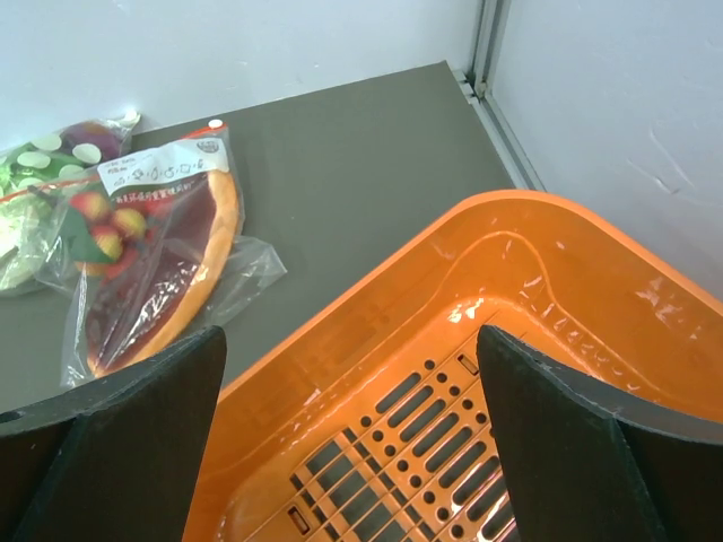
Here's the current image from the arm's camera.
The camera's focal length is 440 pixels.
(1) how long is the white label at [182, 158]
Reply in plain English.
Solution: Maybe 128 mm.
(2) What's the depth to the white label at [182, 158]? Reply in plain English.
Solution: I'd estimate 468 mm.
